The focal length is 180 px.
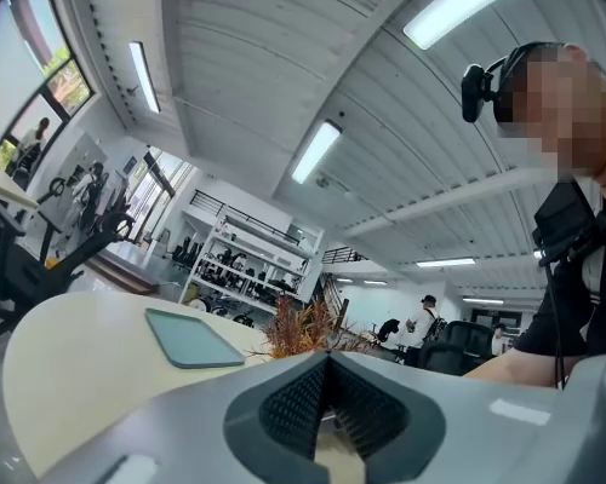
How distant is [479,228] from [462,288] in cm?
335.0

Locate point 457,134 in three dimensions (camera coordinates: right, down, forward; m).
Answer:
(1.472, -1.112, 1.314)

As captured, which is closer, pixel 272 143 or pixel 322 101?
pixel 322 101

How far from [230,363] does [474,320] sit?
283.56 inches

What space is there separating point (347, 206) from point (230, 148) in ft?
7.87

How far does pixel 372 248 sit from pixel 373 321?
2602 millimetres

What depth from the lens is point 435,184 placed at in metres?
1.99

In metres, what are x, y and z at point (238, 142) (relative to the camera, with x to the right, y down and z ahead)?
(-1.100, -1.672, 2.866)

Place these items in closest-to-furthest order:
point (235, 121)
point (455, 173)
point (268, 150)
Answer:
point (455, 173) < point (235, 121) < point (268, 150)

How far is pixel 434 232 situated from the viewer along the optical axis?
2.86 metres

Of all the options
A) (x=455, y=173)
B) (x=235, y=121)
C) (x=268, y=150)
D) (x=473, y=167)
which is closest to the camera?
(x=473, y=167)

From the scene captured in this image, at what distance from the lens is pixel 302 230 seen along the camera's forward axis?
21.688ft

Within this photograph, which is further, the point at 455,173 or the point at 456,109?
the point at 455,173

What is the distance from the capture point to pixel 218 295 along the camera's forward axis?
3.57 meters

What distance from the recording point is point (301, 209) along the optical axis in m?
4.14

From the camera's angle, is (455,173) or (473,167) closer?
(473,167)

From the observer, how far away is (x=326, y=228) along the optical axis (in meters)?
4.24

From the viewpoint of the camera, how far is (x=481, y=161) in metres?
1.36

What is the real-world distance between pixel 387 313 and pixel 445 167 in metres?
4.77

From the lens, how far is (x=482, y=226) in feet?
6.80

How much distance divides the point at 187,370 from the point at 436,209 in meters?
2.87

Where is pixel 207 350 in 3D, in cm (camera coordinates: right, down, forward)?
(-29.6, 31.9, 47.4)

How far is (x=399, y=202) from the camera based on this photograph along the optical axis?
265.6cm
